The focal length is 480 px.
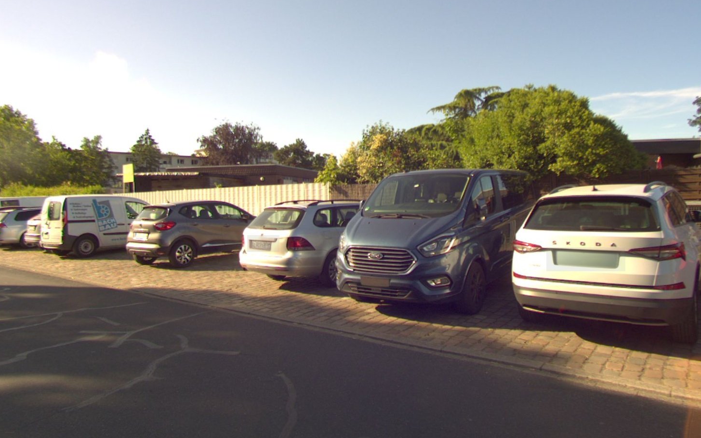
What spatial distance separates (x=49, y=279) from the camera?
10.4 metres

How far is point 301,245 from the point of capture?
7.93m

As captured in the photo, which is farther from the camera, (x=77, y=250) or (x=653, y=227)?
(x=77, y=250)

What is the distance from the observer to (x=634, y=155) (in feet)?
35.4

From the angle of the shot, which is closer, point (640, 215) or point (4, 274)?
point (640, 215)

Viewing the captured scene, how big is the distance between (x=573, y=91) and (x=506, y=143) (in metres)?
2.04

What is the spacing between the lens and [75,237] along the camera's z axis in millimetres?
13756

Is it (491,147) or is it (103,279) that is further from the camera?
(491,147)

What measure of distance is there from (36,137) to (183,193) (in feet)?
121

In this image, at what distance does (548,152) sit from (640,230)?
7384 millimetres

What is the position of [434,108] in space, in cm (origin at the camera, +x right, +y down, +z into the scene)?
(357, -455, 2004)

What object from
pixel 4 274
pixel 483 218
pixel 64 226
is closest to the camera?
pixel 483 218

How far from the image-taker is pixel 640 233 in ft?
14.9

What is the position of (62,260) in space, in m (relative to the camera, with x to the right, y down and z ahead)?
(-8.27, 1.16, 13.93)

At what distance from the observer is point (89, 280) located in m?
10.1

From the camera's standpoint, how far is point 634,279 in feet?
14.9

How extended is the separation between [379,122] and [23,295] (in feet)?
36.6

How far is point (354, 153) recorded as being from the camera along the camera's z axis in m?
16.3

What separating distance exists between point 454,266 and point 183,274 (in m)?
6.72

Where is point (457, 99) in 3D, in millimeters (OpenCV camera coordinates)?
(4247, -4610, 18817)

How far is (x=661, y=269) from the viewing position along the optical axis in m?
4.52

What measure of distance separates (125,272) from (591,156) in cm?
1077

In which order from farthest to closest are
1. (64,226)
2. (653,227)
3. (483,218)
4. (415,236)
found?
(64,226) → (483,218) → (415,236) → (653,227)
